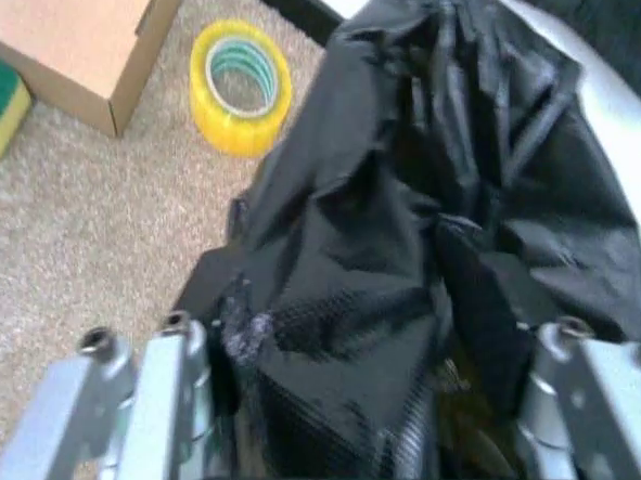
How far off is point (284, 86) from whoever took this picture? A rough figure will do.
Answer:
43 centimetres
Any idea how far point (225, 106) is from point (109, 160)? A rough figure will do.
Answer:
13 centimetres
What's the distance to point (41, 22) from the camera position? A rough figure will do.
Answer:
33 centimetres
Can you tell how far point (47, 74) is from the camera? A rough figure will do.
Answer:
33 centimetres
